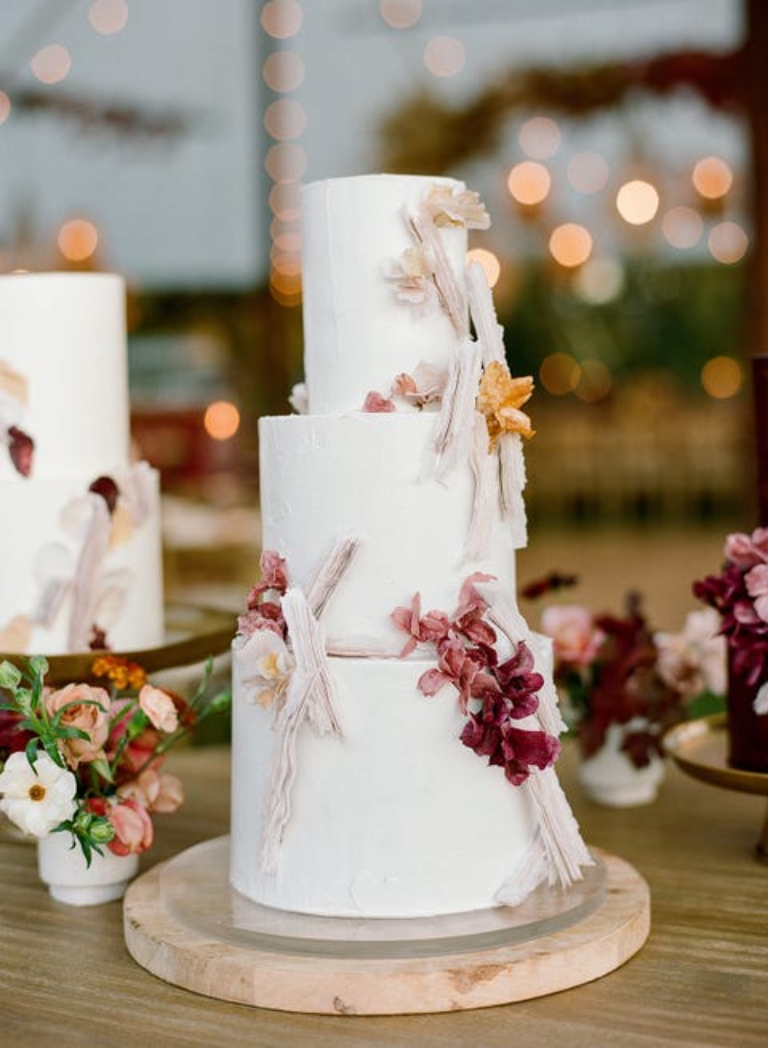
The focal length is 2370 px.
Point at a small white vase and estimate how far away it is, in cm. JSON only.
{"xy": [80, 874], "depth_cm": 156.0}
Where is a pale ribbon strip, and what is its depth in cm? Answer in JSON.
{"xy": [301, 695], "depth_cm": 142.7}
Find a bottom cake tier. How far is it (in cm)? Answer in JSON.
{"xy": [378, 802], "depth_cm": 143.8}
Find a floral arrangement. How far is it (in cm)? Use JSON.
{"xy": [482, 682], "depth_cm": 142.4}
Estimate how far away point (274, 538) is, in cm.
149.5
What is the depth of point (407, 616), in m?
1.441
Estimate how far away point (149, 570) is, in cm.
169.4
